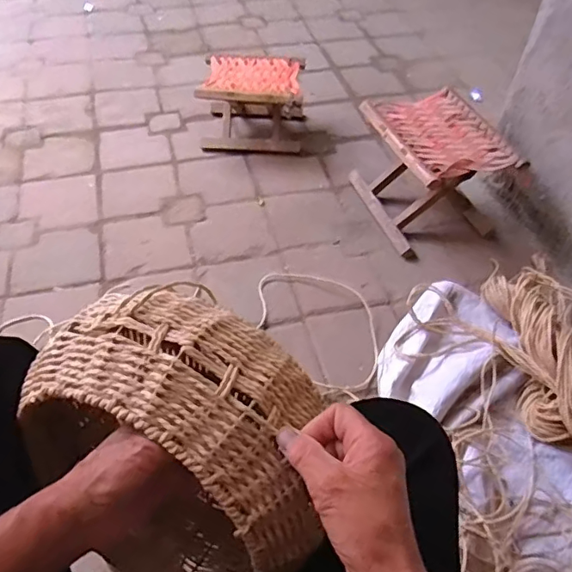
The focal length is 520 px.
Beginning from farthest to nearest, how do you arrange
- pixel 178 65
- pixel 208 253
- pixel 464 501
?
pixel 178 65, pixel 208 253, pixel 464 501

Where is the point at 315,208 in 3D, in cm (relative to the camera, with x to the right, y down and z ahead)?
(7.8, -20.5, 138.9)

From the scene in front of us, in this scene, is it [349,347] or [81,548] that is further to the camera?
[349,347]

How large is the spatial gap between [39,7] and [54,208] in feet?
4.413

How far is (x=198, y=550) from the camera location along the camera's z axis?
59.2cm

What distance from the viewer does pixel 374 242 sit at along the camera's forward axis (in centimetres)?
131.3

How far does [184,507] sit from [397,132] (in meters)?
0.958

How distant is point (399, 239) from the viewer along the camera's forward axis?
1.286 meters

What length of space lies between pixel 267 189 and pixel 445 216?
0.479 m

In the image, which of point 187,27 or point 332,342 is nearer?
point 332,342

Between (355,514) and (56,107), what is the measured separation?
66.13 inches

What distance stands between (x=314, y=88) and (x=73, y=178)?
837 mm

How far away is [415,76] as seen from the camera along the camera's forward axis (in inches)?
74.66

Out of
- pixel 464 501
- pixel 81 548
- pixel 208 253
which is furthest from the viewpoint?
pixel 208 253

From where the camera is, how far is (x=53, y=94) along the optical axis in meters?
1.698

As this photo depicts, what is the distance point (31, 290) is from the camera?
1140mm

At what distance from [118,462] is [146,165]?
1254 mm

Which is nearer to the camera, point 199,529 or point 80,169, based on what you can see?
point 199,529

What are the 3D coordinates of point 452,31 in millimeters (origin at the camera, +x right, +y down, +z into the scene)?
(677, -1032, 2130)

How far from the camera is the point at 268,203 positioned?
4.557ft

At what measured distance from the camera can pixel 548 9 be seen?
1160 mm

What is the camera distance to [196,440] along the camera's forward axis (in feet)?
1.178

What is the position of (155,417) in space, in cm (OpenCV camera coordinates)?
(-9.0, 9.1, 35.9)
